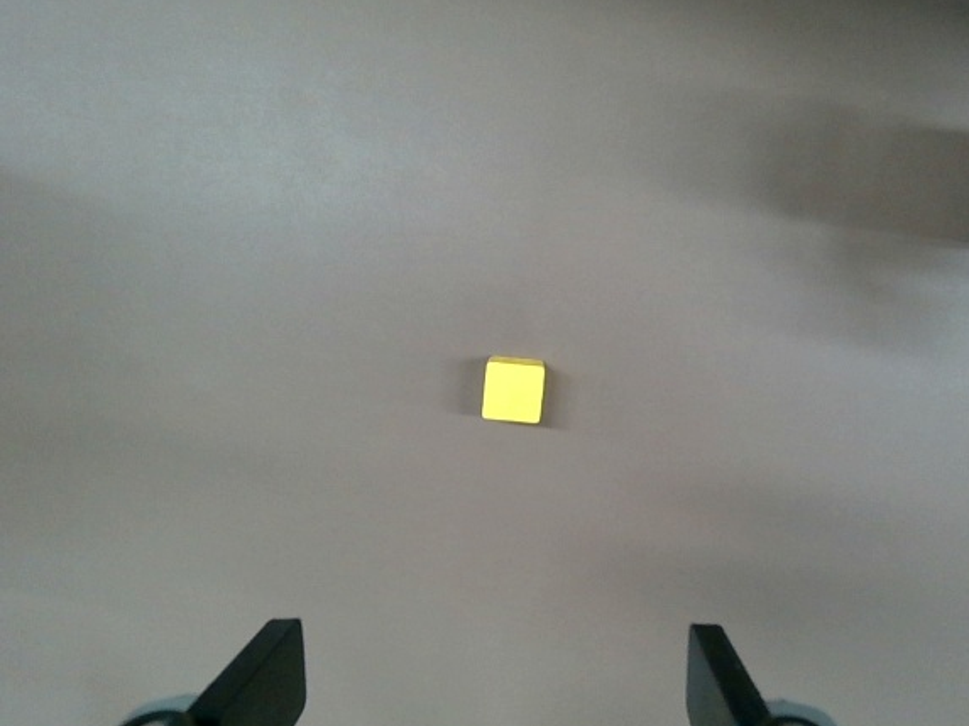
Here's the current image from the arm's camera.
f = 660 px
> Along the viewing direction, how far away is the yellow block? Use a full sentence.
Relative to the camera, the yellow block sits at a depth of 554 mm.
> From the camera's perspective on the wrist, up or down to point at the yellow block? Use a full sentence.
To point straight at the yellow block, the robot's hand shifts in its camera picture up.
